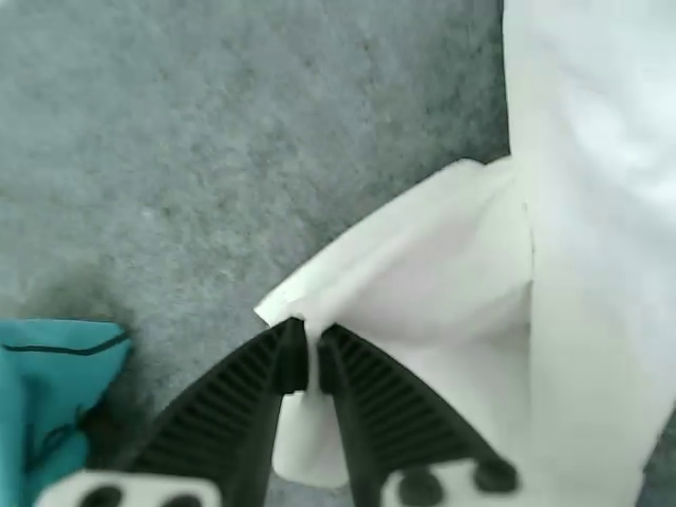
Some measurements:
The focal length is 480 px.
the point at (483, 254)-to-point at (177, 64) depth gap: 3.2 in
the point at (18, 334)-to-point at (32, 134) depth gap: 2.5 in
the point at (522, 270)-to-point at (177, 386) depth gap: 2.4 in
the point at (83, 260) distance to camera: 9.4 in
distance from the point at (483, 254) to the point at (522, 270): 0.6 in
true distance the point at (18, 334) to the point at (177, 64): 5.5 in
